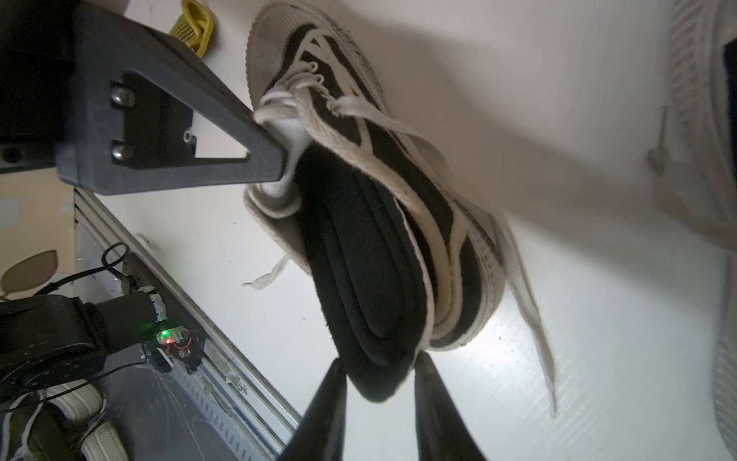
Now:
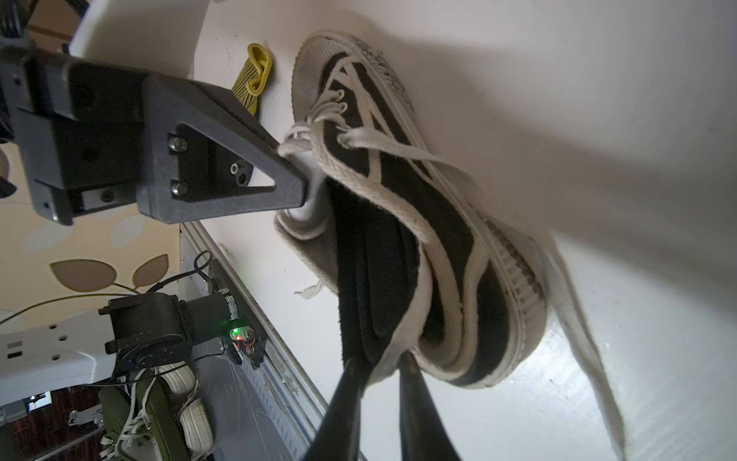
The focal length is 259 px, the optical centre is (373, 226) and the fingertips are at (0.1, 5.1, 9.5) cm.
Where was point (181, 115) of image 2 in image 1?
[131, 61]
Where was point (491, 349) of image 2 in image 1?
[468, 309]
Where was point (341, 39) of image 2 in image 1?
[309, 10]
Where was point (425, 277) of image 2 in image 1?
[415, 244]
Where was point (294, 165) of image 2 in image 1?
[271, 134]
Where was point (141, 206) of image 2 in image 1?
[63, 171]
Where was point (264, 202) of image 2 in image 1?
[235, 174]
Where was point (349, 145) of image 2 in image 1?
[340, 112]
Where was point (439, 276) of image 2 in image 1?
[431, 243]
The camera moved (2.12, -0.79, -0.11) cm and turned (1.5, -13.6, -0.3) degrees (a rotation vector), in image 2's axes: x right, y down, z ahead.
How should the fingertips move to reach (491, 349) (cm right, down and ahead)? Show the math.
Match in image 1: (468, 309)
Lens distortion: small
With the camera's turn undone = (468, 309) rotated by (-1.5, 13.6, 0.3) degrees = (547, 329)
Disparity in x = 547 - 491 = 56 px
Pixels from centre = 547 - 373 = 174 px
Depth = (focal length * move right - pixels from centre * move ahead) / disparity = (259 * 2.12 - 174 * (-0.11)) / 56 = (549.08 - (-19.14)) / 56 = 568.22 / 56 = 10.1 cm
Right of the camera: about 4.6 cm
Down from the camera: about 4.5 cm
From the fingertips = (right, down, depth) - fingertips = (4.6, 4.5, 10.1) - (0.1, 5.1, 9.5) = (4.5, -0.6, 0.6) cm
Between the fingers? maybe
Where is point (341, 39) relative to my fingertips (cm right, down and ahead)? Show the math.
Match in image 1: (309, 10)
Lens distortion: small
With the camera's turn undone = (309, 10) rotated by (-1.5, 13.6, 0.3) degrees = (373, 27)
Disparity in x = 373 - 341 = 32 px
Pixels from centre = 373 - 373 = 0 px
Depth = (focal length * move right - pixels from centre * move ahead) / disparity = (259 * 2.12 - 0 * (-0.11)) / 32 = (549.08 - 0) / 32 = 549.08 / 32 = 17.2 cm
Right of the camera: about -2.1 cm
Down from the camera: about -11.6 cm
From the fingertips = (right, down, depth) - fingertips = (-2.1, -11.6, 17.2) - (0.1, 5.1, 9.5) = (-2.2, -16.7, 7.7) cm
Between the fingers? no
